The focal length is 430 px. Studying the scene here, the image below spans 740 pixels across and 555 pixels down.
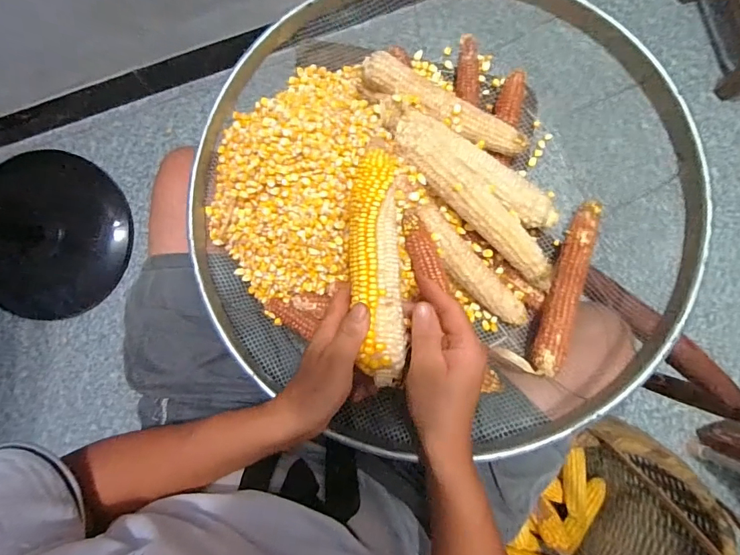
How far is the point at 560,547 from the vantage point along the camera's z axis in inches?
31.90

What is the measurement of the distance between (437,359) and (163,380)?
297mm

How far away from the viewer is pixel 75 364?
0.822 m

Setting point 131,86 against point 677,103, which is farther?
point 131,86

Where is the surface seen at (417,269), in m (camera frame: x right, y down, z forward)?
(0.049, -0.009, 0.462)

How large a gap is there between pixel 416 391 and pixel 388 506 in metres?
0.161

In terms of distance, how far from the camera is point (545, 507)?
81.9cm

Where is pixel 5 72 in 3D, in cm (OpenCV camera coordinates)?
(-66.8, -37.6, 71.3)

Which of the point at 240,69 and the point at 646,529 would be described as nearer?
the point at 240,69

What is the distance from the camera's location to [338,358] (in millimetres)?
355

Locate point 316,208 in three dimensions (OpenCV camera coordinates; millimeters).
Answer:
(-59, -74, 452)

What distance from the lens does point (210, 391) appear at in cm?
45.1

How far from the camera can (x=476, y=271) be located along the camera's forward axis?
479 mm

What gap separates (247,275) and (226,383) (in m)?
0.123

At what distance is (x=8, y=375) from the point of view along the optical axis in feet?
2.676

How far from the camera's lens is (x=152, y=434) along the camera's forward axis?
0.361m

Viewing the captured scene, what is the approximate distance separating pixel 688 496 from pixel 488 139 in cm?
55.3

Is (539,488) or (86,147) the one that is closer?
(539,488)

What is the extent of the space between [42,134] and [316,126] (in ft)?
2.447

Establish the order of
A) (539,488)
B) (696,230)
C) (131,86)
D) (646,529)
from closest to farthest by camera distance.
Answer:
1. (696,230)
2. (539,488)
3. (646,529)
4. (131,86)

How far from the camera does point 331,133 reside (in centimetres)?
46.1

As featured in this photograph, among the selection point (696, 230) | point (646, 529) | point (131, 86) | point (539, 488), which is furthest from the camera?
point (131, 86)

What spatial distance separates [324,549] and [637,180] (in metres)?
0.942
